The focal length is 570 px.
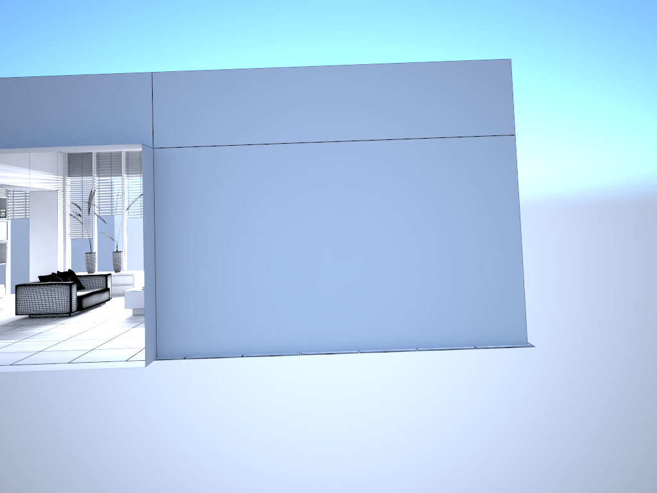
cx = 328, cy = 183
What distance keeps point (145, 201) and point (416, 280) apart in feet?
9.61

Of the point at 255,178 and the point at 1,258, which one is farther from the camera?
the point at 1,258

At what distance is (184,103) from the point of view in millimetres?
6124

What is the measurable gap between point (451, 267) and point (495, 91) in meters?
1.95

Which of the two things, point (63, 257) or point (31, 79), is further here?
point (63, 257)

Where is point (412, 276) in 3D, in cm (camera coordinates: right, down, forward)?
(89, 98, 599)

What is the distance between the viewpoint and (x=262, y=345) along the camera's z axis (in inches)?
234

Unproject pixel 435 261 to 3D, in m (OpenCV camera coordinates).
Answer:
(1.13, 0.83, 6.00)

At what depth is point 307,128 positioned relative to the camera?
610 centimetres

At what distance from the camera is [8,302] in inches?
436

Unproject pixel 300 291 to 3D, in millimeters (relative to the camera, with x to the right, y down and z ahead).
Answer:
(-295, 1137, 5984)

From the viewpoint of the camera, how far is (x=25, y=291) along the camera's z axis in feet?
29.1

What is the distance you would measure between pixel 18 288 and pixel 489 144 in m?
7.44

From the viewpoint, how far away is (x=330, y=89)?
241 inches

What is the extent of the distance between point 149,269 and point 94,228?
23.5 ft

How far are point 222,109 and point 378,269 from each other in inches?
94.5

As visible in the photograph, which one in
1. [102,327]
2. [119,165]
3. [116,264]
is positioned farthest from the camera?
[119,165]

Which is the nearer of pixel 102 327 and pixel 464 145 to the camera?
pixel 464 145

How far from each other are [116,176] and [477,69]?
957cm

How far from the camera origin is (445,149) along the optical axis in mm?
6075

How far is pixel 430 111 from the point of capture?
6.10 metres

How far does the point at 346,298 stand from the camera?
598 cm

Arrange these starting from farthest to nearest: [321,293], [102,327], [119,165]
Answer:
[119,165]
[102,327]
[321,293]
